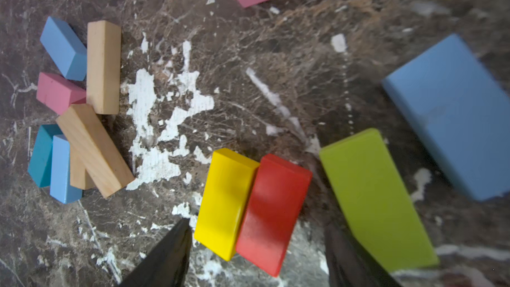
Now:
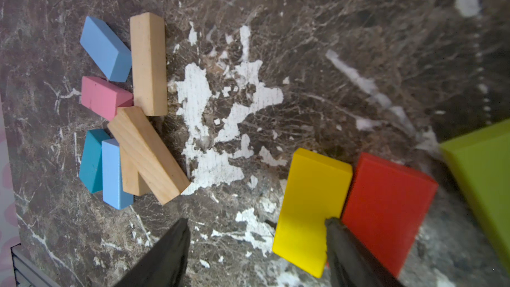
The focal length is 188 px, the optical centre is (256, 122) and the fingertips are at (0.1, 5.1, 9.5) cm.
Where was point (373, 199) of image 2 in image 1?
[268, 191]
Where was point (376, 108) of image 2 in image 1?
[280, 117]
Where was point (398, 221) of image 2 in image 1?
[284, 209]
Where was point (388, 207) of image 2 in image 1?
[278, 197]
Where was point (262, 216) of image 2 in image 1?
[194, 209]
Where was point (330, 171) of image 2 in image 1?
[237, 167]
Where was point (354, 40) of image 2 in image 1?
[266, 61]
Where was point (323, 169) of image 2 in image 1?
[233, 166]
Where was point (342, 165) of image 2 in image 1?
[251, 163]
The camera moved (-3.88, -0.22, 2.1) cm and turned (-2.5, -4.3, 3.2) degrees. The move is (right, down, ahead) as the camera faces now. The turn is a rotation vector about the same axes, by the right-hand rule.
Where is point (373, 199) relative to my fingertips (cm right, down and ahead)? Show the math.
Same point in image 1: (268, 191)
Lens distortion: small
With the camera's turn undone = (268, 191) rotated by (2.5, 4.3, -3.2) degrees = (286, 181)
Shift in x = 286 - 373 = -87 px
Pixels from centre = 286 - 256 = 30 px
Depth = (focal length * move right - pixels from centre * move ahead) / shift = (188 * (-3.88) - 30 * 2.1) / (-87) = (-729.44 - 63) / (-87) = -792.44 / (-87) = 9.1 cm
Right of the camera: about 5.7 cm
Down from the camera: about 3.5 cm
From the fingertips = (right, down, depth) - fingertips = (5.7, 3.5, 9.1) - (0.1, 5.1, 9.5) = (5.6, -1.6, -0.4) cm
Between the fingers? no
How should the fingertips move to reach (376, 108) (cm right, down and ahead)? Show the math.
Same point in image 1: (280, 117)
Lens distortion: small
With the camera's turn undone = (280, 117) rotated by (2.5, 4.3, -3.2) degrees = (294, 107)
Shift in x = 294 - 376 = -82 px
Pixels from centre = 294 - 256 = 38 px
Depth = (focal length * move right - pixels from centre * move ahead) / shift = (188 * (-3.88) - 38 * 2.1) / (-82) = (-729.44 - 79.8) / (-82) = -809.24 / (-82) = 9.9 cm
Right of the camera = (x - centre x) * depth / focal length = (376 - 256) * 9.9 / 188 = 6.3 cm
Down from the camera = (y - centre y) * depth / focal length = (108 - 122) * 9.9 / 188 = -0.7 cm
From the fingertips = (right, down, depth) - fingertips = (6.3, -0.7, 9.9) - (0.1, 5.1, 9.5) = (6.2, -5.8, 0.4) cm
Between the fingers? no
